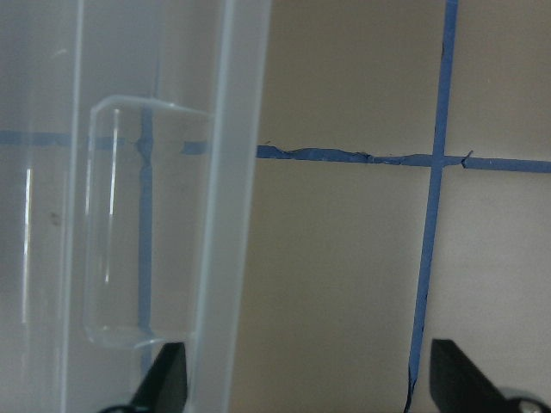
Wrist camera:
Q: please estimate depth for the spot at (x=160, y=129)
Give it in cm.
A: 31.3 cm
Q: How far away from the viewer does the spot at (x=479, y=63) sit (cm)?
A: 32.6 cm
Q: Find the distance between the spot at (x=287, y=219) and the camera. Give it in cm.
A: 33.2 cm
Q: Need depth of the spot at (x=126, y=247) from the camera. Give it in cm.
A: 32.5 cm
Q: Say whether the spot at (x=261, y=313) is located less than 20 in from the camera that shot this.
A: Yes
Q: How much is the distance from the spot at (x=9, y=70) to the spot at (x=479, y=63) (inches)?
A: 14.5 in
